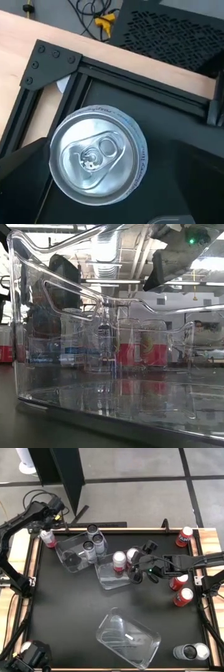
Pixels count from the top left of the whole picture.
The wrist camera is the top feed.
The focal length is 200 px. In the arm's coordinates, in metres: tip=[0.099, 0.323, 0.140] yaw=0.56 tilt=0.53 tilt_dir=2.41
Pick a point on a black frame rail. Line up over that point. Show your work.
Black frame rail: at (77, 69)
Where the gripper would land: (111, 149)
Error right in the image ≈ -0.043 m
Error up in the image ≈ 0.090 m
Image right, in the arm's axes = (cos(yaw), sin(yaw)) = (cos(0.56), sin(0.56)) = (0.847, 0.531)
Image up, in the arm's axes = (-sin(yaw), cos(yaw)) = (-0.531, 0.847)
Move = error right × image right + error up × image up = -0.043 × (0.847, 0.531) + 0.090 × (-0.531, 0.847) = (-0.084, 0.053) m
New position = tip + move = (0.099, 0.323) + (-0.084, 0.053) = (0.015, 0.376) m
Length of the move = √((-0.084)² + 0.053²) = 0.099 m
Already lined up (within 0.02 m)? 0.099 ≥ 0.02, so no
